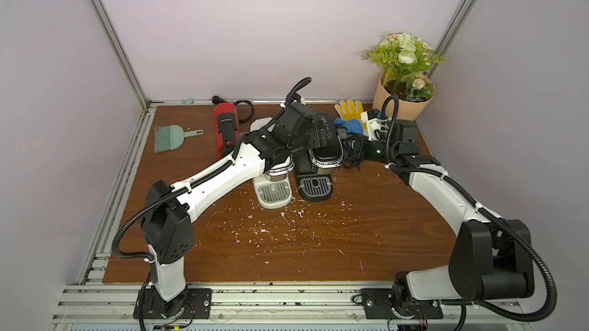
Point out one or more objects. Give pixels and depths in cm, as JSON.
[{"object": "black power cord", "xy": [215, 99], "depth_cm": 124.2}, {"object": "red coffee machine", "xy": [227, 119], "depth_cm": 91.3}]
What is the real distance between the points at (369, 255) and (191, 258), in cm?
52.7
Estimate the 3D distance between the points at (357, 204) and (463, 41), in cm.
66.5
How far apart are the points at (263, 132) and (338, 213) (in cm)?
48.0
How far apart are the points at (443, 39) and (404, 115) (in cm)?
30.2
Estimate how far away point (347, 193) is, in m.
0.959
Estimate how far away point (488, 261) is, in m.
0.425
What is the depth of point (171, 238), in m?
0.452
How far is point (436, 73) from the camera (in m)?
1.098
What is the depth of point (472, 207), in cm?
48.1
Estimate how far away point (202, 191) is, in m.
0.484
